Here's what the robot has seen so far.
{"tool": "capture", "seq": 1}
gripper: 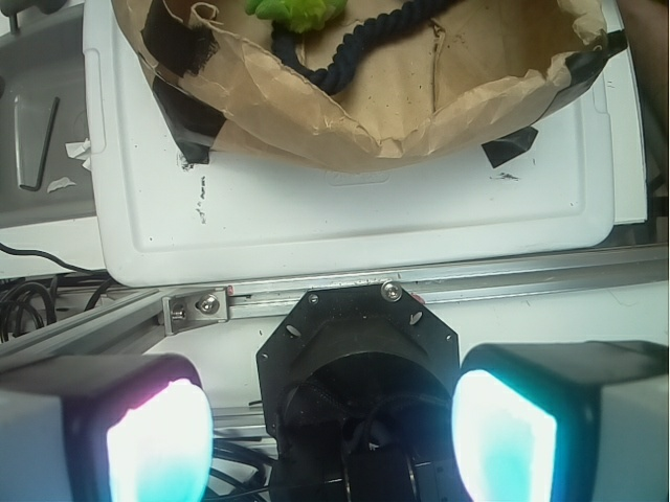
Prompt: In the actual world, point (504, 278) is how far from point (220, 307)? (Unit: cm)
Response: 24.0 centimetres

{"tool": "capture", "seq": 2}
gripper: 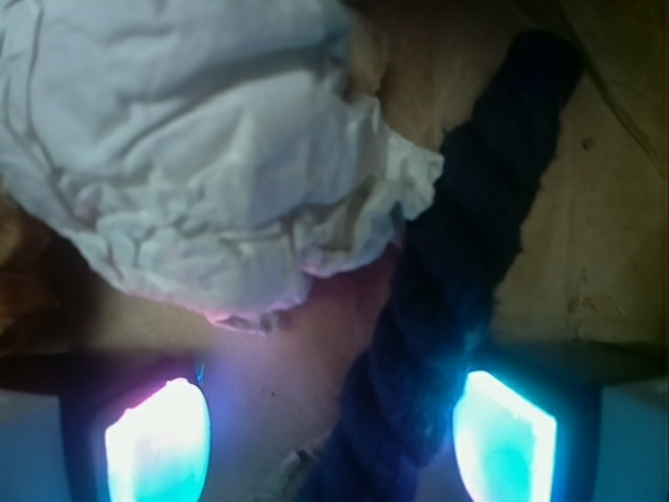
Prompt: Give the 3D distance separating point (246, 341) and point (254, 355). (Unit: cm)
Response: 0.3 centimetres

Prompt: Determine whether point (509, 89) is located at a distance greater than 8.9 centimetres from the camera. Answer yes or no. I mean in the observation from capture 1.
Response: Yes

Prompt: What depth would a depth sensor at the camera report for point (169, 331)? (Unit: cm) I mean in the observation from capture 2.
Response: 6.8 centimetres

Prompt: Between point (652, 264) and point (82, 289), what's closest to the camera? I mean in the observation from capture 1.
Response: Point (652, 264)

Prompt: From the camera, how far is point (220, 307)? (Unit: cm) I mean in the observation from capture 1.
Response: 29.5 centimetres

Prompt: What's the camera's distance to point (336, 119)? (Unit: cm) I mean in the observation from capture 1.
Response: 15.9 centimetres

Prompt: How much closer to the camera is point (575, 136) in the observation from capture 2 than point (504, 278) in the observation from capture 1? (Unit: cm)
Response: 21.9 centimetres

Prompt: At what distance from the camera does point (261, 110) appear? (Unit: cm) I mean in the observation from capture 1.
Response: 16.7 centimetres

